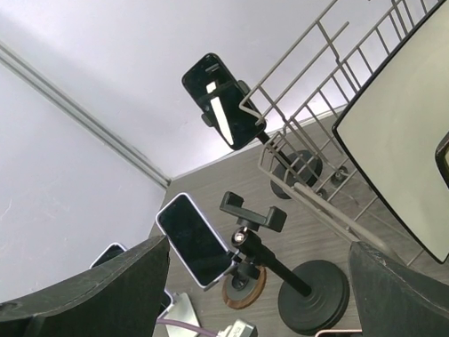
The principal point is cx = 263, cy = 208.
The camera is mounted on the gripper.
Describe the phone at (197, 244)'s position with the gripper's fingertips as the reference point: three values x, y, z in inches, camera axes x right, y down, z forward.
[-4.0, 1.6, 16.0]
